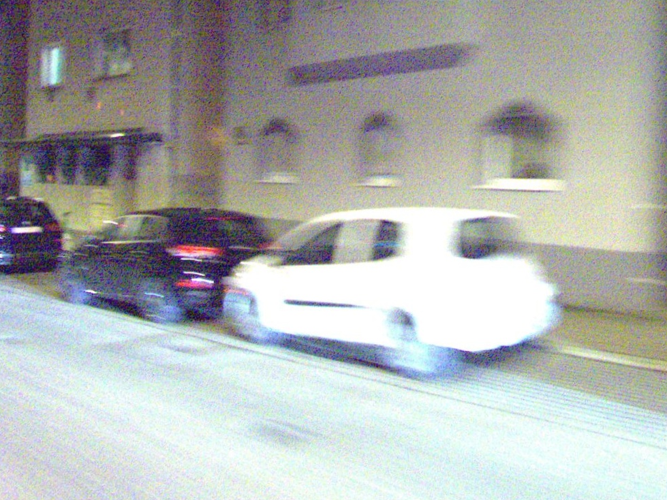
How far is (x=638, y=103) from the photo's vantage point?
8028mm

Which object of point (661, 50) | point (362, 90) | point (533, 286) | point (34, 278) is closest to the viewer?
point (533, 286)

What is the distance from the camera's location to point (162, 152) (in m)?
17.6

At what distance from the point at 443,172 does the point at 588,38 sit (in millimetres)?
3024

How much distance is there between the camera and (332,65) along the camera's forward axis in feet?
39.4

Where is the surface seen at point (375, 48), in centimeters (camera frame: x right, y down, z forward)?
(70, -320, 1090)

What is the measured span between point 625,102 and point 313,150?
20.3 ft

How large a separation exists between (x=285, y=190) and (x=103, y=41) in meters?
9.94

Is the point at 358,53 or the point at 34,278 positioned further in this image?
the point at 34,278

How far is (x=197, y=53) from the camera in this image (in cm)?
1798

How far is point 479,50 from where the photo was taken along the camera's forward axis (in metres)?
9.82

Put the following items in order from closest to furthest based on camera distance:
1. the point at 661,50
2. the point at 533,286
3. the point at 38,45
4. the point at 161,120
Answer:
the point at 533,286, the point at 661,50, the point at 161,120, the point at 38,45

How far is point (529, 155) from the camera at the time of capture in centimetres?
995

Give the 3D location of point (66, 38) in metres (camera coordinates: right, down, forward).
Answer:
(-8.07, -6.33, 21.61)

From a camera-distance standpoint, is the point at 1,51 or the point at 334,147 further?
the point at 1,51

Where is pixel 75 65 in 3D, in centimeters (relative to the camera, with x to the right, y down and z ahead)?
(-759, -539, 2111)

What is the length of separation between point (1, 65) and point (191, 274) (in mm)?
23325

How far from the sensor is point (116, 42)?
20.2 metres

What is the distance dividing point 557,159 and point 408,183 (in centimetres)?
281

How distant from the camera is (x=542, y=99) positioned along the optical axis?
9.09 meters

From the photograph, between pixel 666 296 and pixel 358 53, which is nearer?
pixel 666 296

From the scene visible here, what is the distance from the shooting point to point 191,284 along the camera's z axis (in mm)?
8993

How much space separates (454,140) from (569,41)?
2334 millimetres
